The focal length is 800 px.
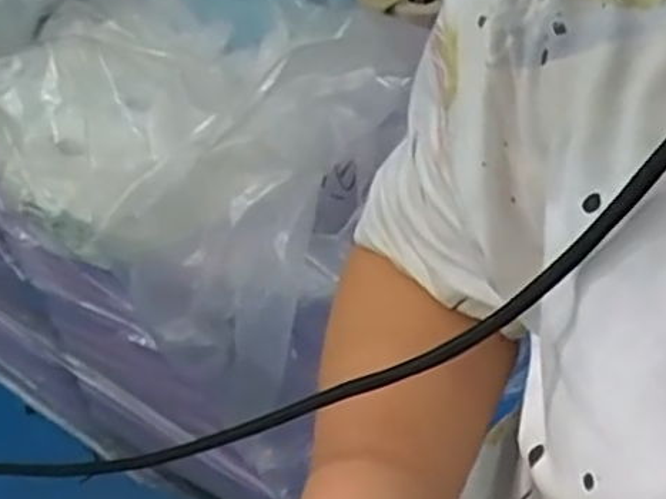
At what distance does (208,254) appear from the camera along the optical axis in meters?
0.652

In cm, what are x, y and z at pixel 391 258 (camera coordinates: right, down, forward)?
(2.7, 0.4, 37.7)

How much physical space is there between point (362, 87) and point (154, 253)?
0.217 meters

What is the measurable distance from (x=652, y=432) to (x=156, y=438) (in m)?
0.858

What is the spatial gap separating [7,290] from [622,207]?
813mm

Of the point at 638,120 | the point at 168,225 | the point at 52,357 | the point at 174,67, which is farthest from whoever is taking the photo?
the point at 52,357

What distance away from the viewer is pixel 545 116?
252 mm

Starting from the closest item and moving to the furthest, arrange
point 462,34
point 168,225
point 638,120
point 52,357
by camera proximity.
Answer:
1. point 638,120
2. point 462,34
3. point 168,225
4. point 52,357

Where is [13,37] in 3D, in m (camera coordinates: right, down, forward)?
(-0.340, -0.225, 0.850)

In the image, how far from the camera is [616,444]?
22.4 centimetres

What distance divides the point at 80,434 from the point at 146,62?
62.8 centimetres

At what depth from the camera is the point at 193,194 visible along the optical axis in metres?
0.631

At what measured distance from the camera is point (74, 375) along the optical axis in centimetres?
98.4

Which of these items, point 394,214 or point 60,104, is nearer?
point 394,214

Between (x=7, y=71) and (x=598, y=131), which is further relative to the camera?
(x=7, y=71)

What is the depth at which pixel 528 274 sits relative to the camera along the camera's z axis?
293 mm

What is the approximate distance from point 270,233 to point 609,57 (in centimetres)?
45.3

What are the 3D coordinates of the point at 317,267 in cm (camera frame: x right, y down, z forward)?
(-1.3, 1.5, 68.1)

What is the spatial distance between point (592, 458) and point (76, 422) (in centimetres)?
100.1

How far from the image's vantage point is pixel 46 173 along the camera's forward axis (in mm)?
704

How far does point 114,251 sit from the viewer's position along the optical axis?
26.55 inches

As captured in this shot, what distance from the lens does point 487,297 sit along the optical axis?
1.107 ft

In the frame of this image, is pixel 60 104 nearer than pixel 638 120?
No
